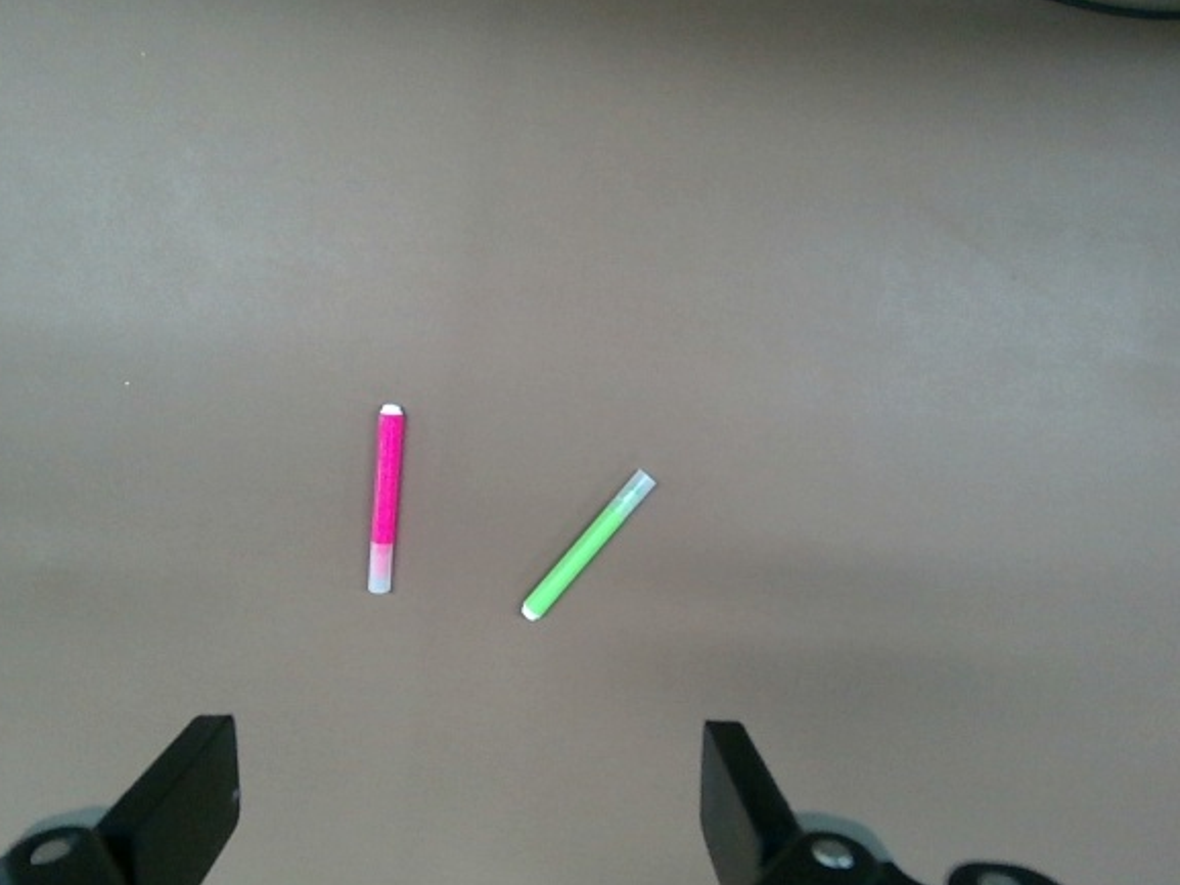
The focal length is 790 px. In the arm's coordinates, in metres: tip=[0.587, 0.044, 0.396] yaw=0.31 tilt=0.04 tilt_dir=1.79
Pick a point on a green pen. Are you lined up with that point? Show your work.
Green pen: at (637, 489)
Where the gripper would land: (508, 492)
Gap right in the picture ≈ 0.090 m
Gap up in the picture ≈ 0.002 m
Picture right, in the arm's axes = (cos(yaw), sin(yaw)) = (cos(0.31), sin(0.31)) = (0.952, 0.305)
Picture up, in the arm's axes = (-sin(yaw), cos(yaw)) = (-0.305, 0.952)
Move = gap right · picture right + gap up · picture up = 0.090 · (0.952, 0.305) + 0.002 · (-0.305, 0.952) = (0.085, 0.029) m
New position = tip + move = (0.587, 0.044) + (0.085, 0.029) = (0.672, 0.073) m
Length of the move = √(0.085² + 0.029²) = 0.090 m
Lined up (within 0.02 m)? 0.090 ≥ 0.02, so no
